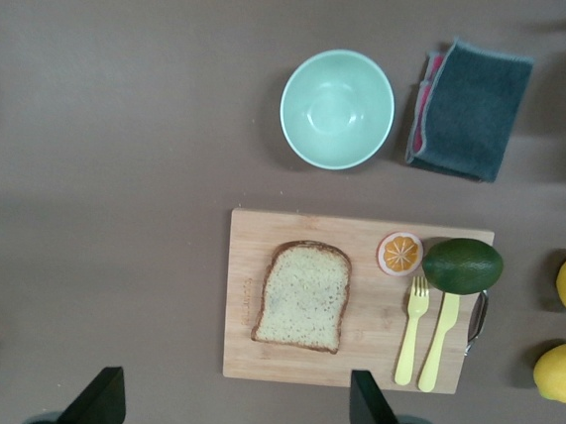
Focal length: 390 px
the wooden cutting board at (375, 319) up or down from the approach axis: Down.
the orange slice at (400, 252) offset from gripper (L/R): 18 centimeters right.
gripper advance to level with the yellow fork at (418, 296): 32 centimeters.
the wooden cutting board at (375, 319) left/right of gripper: Right.
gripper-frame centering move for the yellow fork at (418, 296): 21 centimeters right, 5 centimeters down.
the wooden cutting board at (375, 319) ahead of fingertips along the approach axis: 33 centimeters.
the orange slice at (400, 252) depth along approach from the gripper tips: 32 centimeters.
